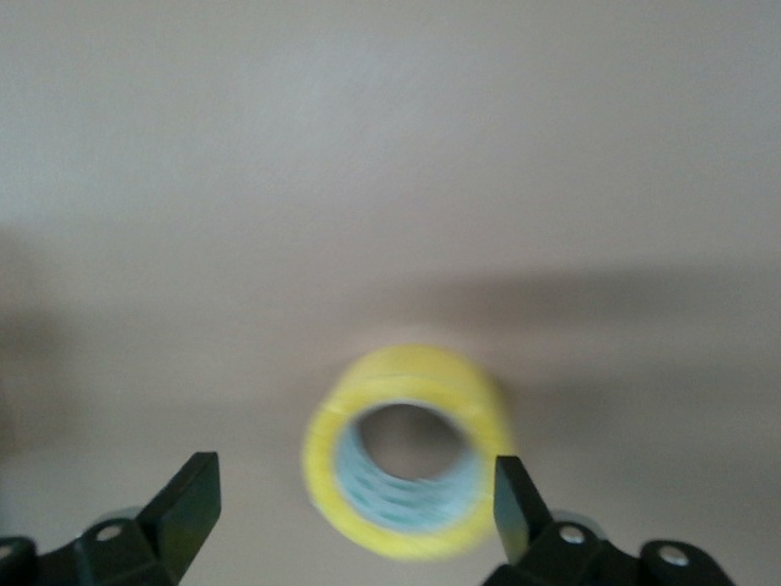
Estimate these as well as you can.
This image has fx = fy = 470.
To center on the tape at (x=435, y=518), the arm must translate right.
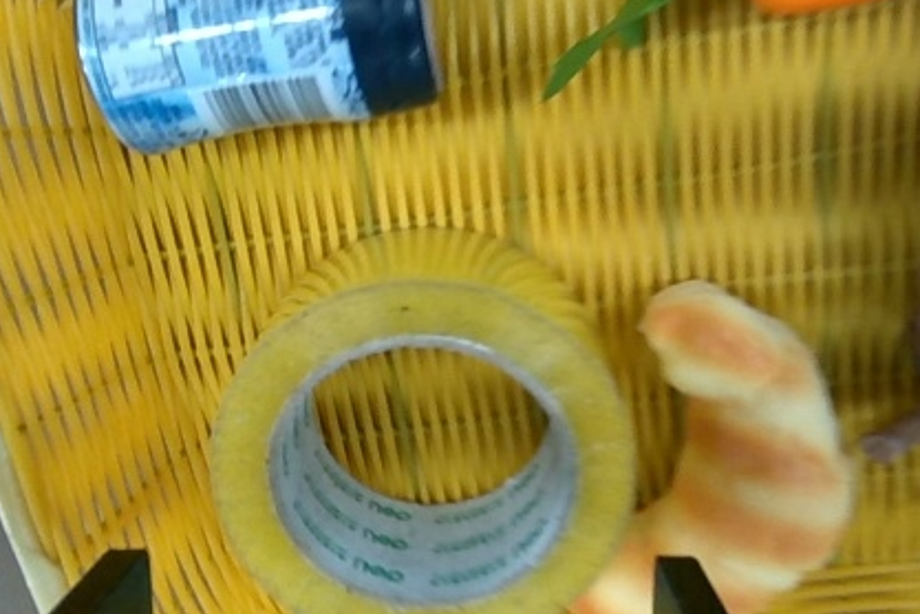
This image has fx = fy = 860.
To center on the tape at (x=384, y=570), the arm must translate left.
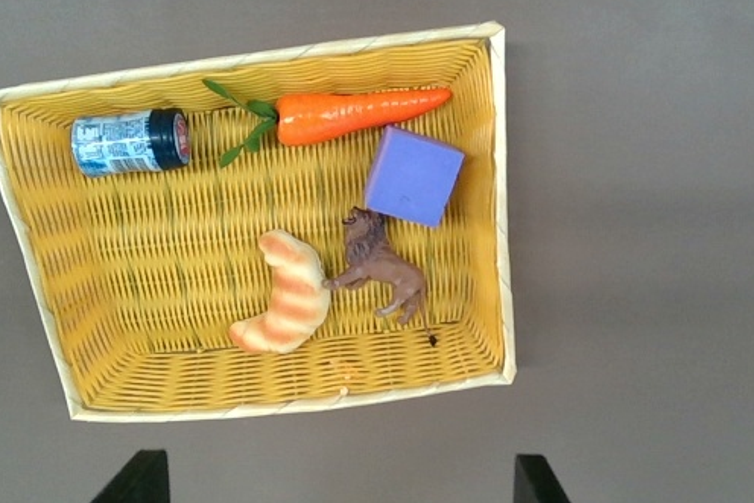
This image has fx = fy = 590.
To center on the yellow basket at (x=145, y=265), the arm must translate left.
